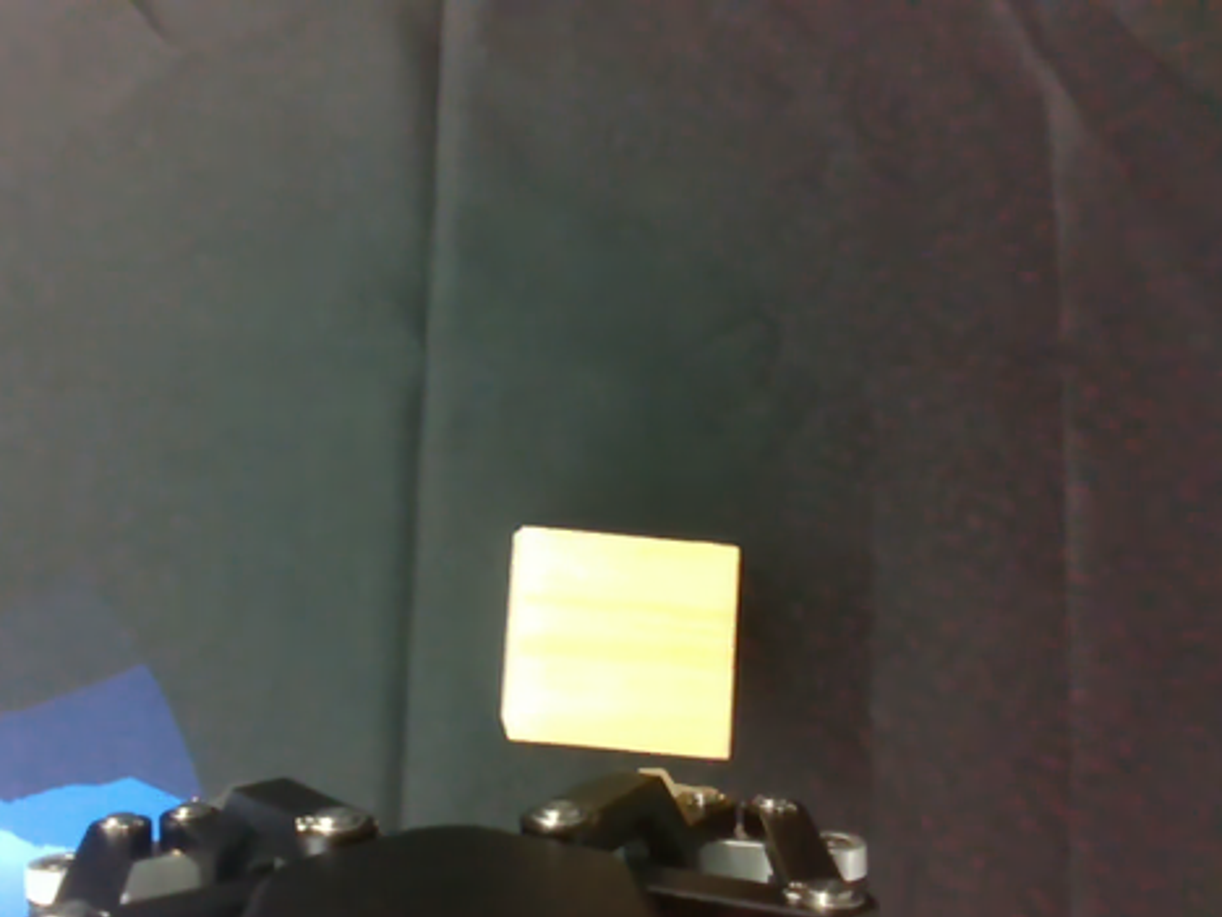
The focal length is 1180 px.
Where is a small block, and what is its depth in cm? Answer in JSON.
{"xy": [622, 599], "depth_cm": 32.9}
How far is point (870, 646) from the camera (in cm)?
38.4
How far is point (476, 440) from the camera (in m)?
0.39
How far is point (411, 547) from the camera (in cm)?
38.8
